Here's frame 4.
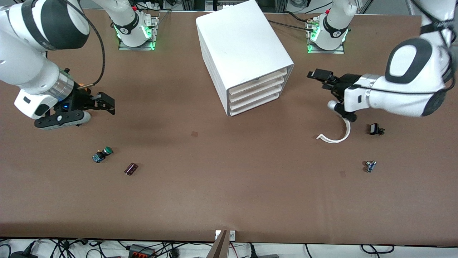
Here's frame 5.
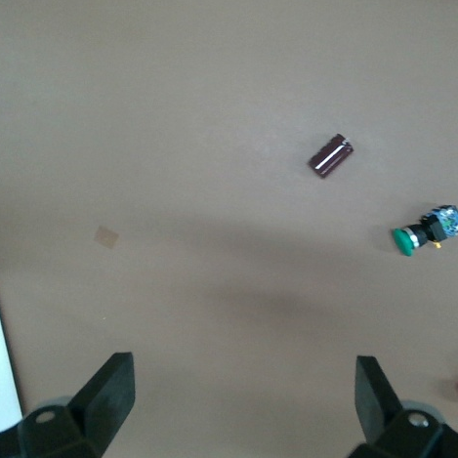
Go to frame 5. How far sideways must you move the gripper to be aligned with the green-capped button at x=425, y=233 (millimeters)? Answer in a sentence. To line the gripper up with the green-capped button at x=425, y=233, it needs to move 200 millimeters to the right.
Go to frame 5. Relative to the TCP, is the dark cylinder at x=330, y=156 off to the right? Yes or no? Yes.
